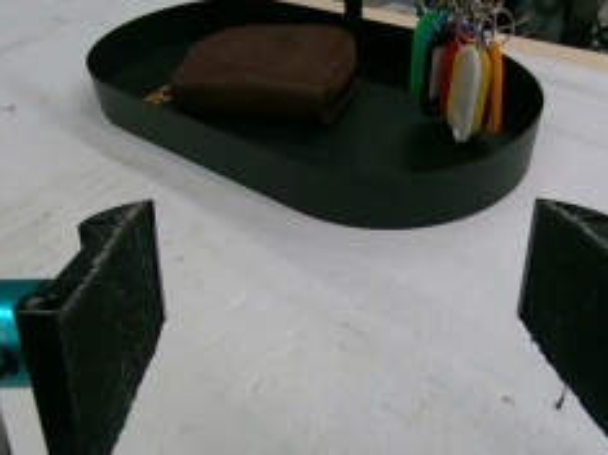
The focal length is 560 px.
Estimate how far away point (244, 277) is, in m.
0.241
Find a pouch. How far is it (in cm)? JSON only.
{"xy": [272, 71], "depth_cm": 32.6}
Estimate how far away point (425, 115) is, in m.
0.305
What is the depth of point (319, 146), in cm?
31.4
